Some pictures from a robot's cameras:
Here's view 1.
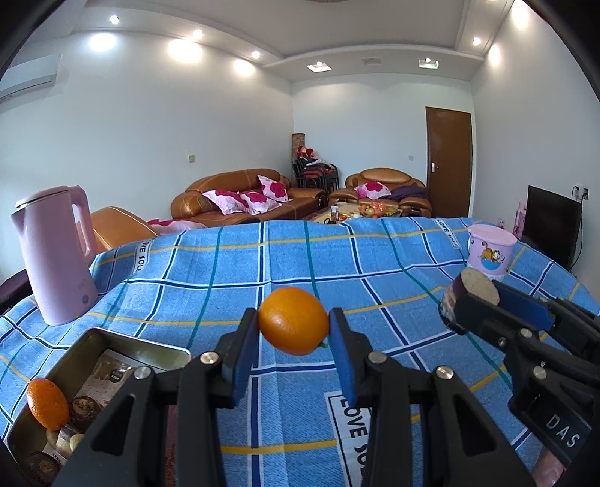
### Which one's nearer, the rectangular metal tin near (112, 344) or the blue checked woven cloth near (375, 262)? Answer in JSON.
{"result": "rectangular metal tin"}

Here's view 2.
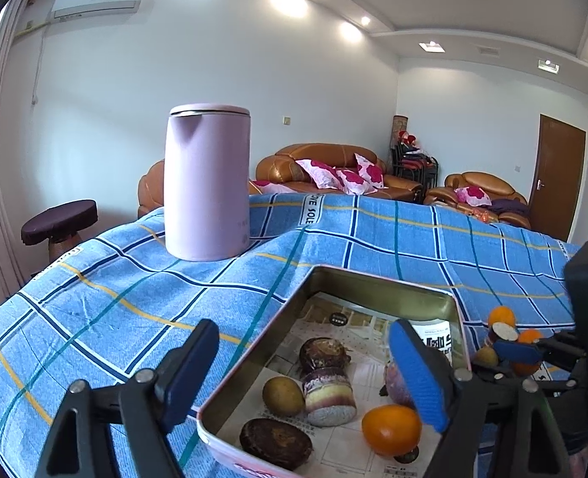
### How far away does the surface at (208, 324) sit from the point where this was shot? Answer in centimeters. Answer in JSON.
{"result_cm": 10.4}

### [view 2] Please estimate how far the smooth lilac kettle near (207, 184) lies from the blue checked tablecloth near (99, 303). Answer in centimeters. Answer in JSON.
{"result_cm": 19.9}

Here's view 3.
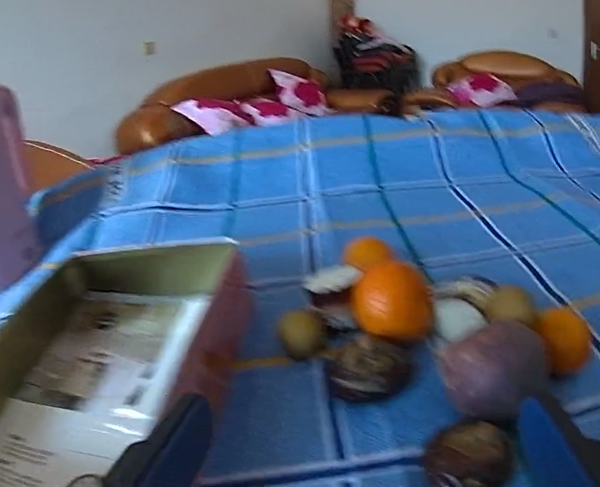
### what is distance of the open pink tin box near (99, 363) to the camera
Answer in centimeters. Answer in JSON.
{"result_cm": 24.8}

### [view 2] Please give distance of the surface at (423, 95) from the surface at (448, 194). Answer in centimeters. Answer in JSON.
{"result_cm": 205.5}

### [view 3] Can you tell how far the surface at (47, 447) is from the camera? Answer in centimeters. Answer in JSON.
{"result_cm": 18.6}

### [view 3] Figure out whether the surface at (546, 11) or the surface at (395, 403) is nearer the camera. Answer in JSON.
{"result": "surface at (395, 403)"}

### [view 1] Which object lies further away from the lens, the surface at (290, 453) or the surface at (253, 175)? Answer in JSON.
{"result": "surface at (253, 175)"}

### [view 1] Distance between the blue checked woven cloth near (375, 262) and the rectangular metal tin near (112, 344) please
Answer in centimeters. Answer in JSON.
{"result_cm": 39.7}

